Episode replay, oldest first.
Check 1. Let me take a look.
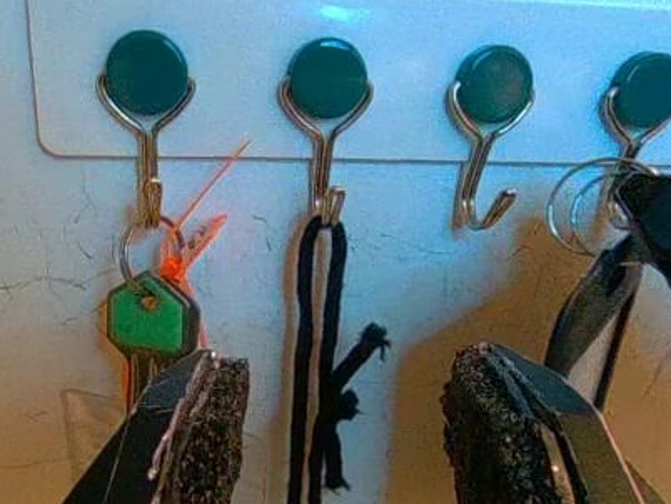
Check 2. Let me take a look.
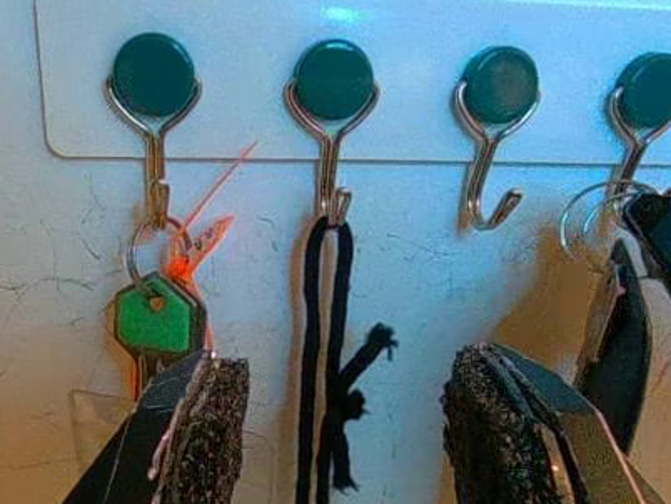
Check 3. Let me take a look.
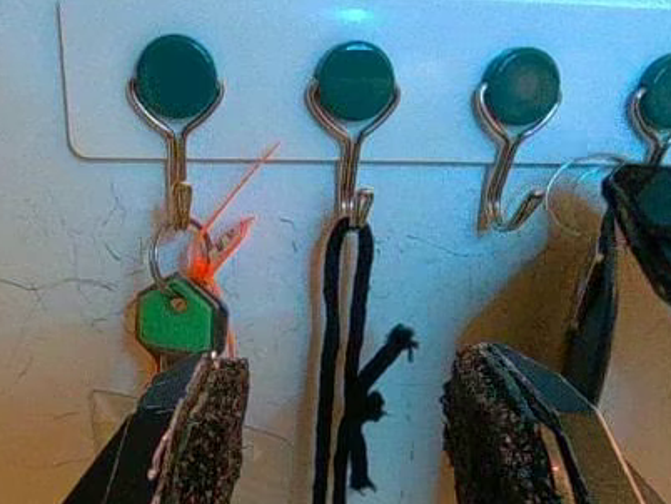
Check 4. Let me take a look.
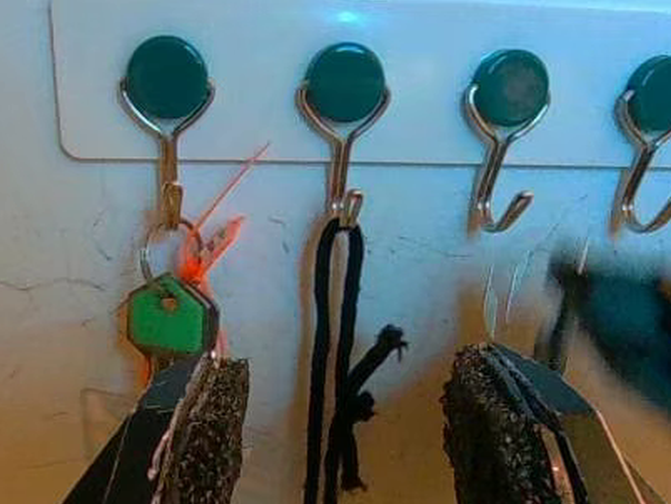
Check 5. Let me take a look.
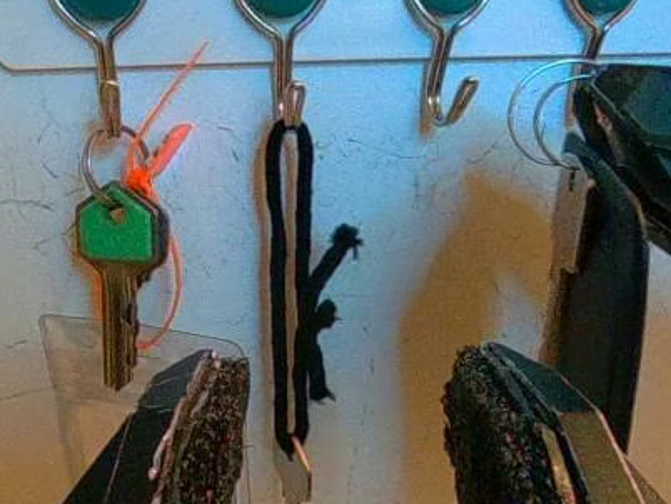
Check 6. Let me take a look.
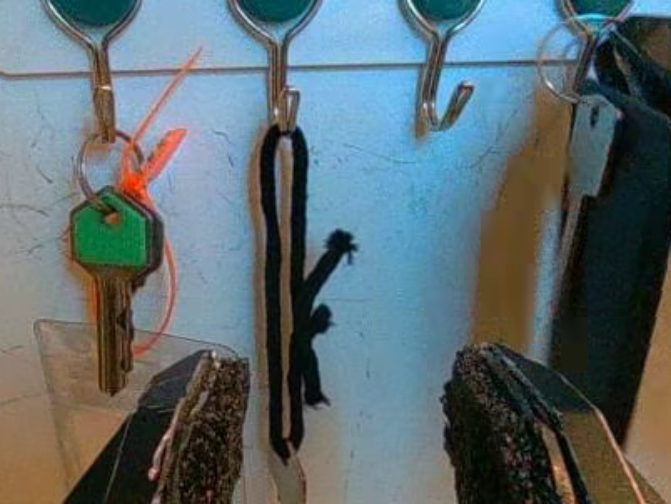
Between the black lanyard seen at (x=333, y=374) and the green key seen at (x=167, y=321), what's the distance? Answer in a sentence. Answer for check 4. I get 4.0 centimeters.
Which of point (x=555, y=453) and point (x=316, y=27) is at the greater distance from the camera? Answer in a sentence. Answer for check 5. Point (x=316, y=27) is more distant.
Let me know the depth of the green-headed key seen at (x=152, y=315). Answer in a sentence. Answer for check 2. It's roughly 12.5 centimeters from the lens.
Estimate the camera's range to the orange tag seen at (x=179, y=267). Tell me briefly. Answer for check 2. 13.1 centimeters, roughly.
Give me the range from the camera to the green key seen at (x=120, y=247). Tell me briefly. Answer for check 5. Estimated at 12.5 centimeters.
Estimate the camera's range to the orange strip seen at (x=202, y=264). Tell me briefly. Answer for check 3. Depth: 13.0 centimeters.
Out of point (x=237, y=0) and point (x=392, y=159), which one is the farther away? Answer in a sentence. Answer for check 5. Point (x=392, y=159) is more distant.
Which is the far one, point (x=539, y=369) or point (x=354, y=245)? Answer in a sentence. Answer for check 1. I think point (x=354, y=245).
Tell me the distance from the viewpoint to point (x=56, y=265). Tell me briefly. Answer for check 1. Close to 12.8 centimeters.
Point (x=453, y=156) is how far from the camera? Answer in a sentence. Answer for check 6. I'd estimate 14.8 centimeters.
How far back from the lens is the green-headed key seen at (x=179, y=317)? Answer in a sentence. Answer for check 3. It's roughly 12.3 centimeters from the lens.
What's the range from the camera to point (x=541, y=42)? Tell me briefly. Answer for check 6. 14.1 centimeters.
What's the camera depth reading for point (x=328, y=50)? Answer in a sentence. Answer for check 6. That's 13.4 centimeters.
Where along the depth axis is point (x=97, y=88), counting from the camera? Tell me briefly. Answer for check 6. About 12.4 centimeters.
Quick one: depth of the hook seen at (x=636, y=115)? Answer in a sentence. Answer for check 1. It's roughly 14.2 centimeters from the lens.
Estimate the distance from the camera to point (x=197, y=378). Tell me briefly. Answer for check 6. About 9.3 centimeters.
